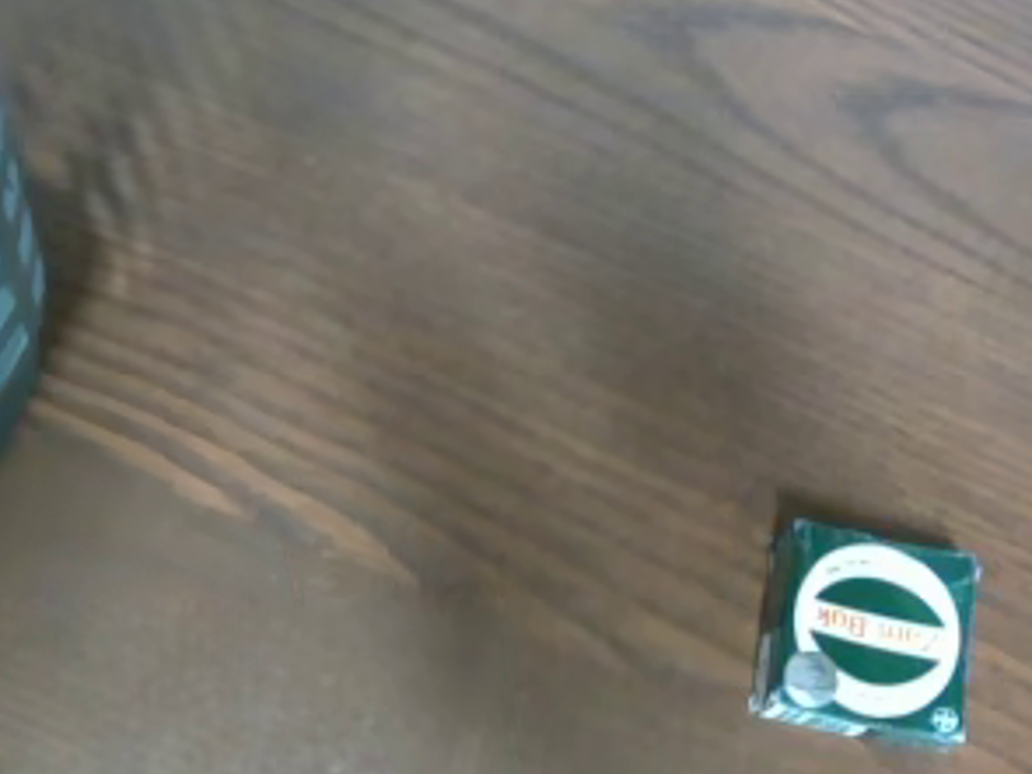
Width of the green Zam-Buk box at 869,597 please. About 6.5 centimeters.
